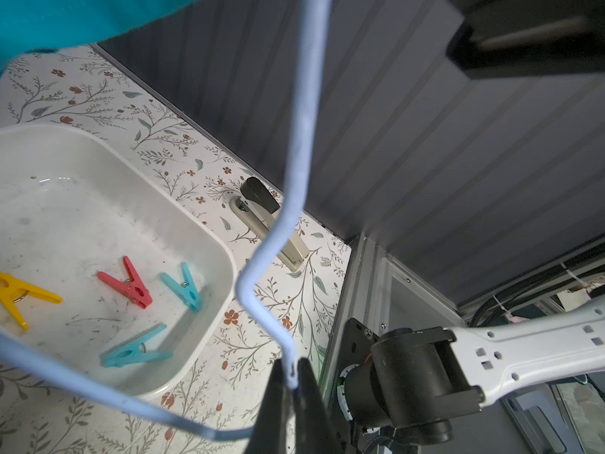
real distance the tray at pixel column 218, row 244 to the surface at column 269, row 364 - 15 centimetres
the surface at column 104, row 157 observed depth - 26 centimetres
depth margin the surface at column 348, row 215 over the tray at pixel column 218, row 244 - 28 centimetres
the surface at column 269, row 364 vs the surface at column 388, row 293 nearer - the surface at column 269, row 364
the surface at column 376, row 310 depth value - 45 centimetres
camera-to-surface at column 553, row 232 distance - 46 centimetres
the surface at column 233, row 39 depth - 45 centimetres
